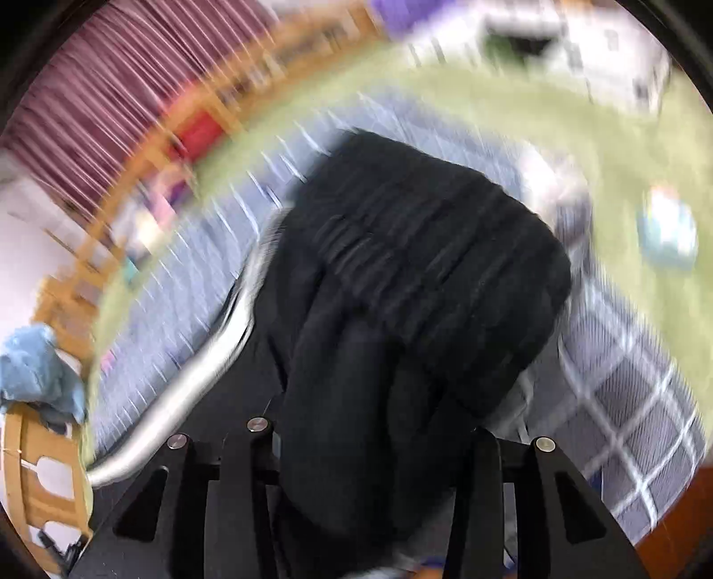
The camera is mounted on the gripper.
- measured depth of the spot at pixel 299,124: 21.0 inches
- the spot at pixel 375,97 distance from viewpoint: 17.0 inches
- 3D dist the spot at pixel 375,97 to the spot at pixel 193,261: 18.1 inches
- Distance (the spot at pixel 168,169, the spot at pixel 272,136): 19.5 inches
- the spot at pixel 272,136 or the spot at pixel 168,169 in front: the spot at pixel 272,136
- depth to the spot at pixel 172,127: 25.0 inches
